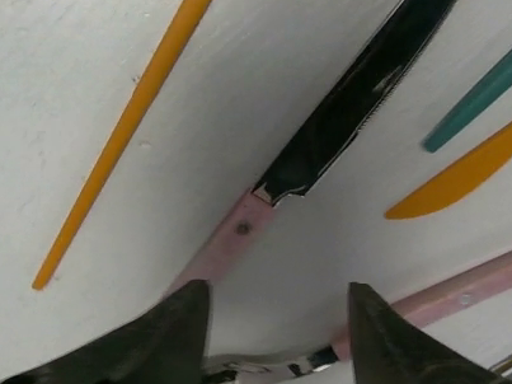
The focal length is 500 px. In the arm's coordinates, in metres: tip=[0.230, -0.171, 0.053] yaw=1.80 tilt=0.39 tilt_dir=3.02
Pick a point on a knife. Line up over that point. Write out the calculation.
Knife: at (413, 22)
Going straight down, the gripper lands at: (266, 227)
Offset right in the image: about 0.047 m
Offset up in the image: about 0.070 m
Image right, in the arm's axes = (cos(yaw), sin(yaw)) = (cos(1.80), sin(1.80)) = (-0.227, 0.974)
Image up, in the arm's axes = (-sin(yaw), cos(yaw)) = (-0.974, -0.227)
Move = offset right * image right + offset up * image up = 0.047 * (-0.227, 0.974) + 0.070 * (-0.974, -0.227) = (-0.079, 0.030) m
Target = tip + move = (0.230, -0.171) + (-0.079, 0.030) = (0.151, -0.141) m
Distance to move = sqrt((-0.079)^2 + 0.030^2) = 0.085 m
Already lined up (within 0.02 m)? 0.085 >= 0.02, so no
